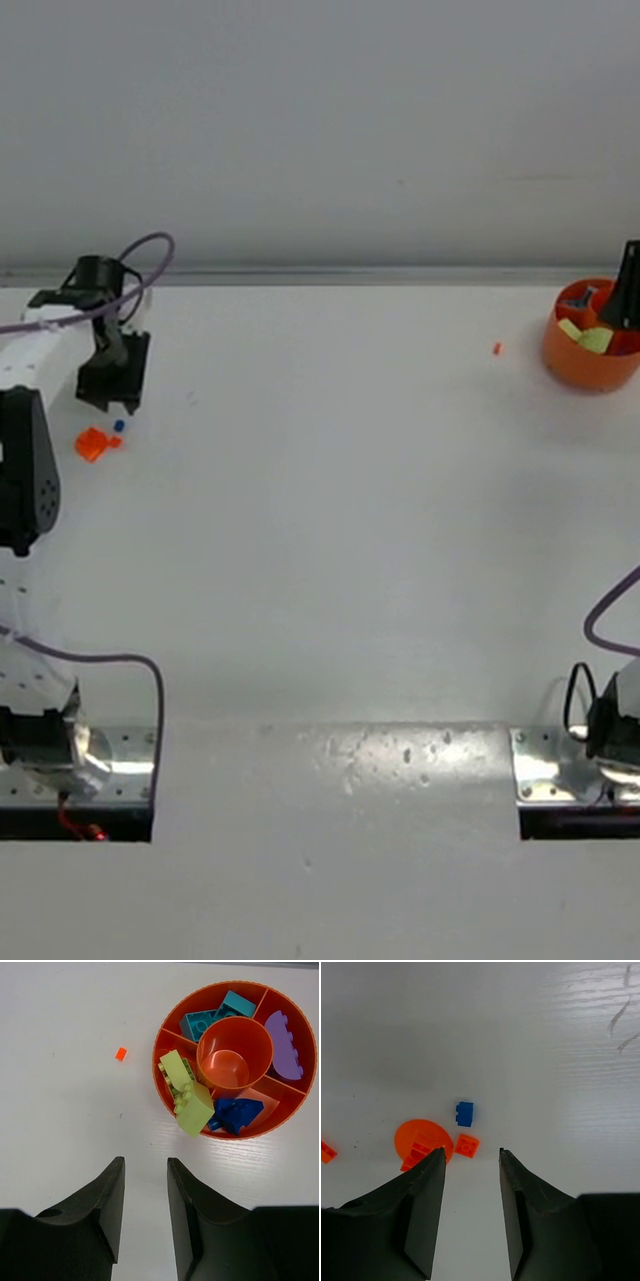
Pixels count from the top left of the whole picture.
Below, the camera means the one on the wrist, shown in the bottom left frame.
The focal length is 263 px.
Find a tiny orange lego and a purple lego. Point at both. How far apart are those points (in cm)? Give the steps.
Tiny orange lego: pixel (120, 1054), depth ≈ 35.0 cm
Purple lego: pixel (284, 1044), depth ≈ 22.6 cm
Offset in the image plane ≈ 15.8 cm
Depth offset = 35.0 - 22.6 = 12.4 cm
Distance = √(offset in the image plane² + depth offset²) = √(15.8² + 12.4²) = 20.1 cm
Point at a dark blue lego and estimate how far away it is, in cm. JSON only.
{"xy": [235, 1114], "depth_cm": 27.4}
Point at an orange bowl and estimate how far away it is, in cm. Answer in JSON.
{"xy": [156, 1061], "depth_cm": 26.3}
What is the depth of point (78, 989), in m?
0.371
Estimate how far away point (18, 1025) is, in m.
0.387
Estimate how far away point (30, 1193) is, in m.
0.379
